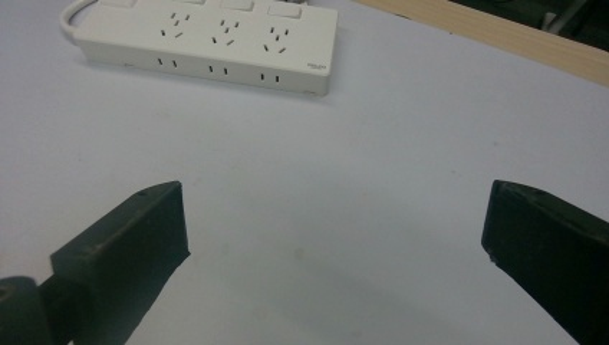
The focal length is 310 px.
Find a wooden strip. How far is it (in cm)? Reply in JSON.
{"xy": [582, 61], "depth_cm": 34.3}
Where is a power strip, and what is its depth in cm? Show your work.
Position in the image: (259, 42)
Edge pixels: (84, 18), (332, 52)
Apparent size = √((332 - 84)² + (52 - 18)²) = 250 px
Real size ≈ 21.1 cm
Depth = focal length × real size / apparent size = 310 × 21.1 / 250 = 26.2 cm
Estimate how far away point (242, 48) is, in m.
0.26
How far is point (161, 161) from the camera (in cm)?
22.8
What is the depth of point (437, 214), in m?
0.22
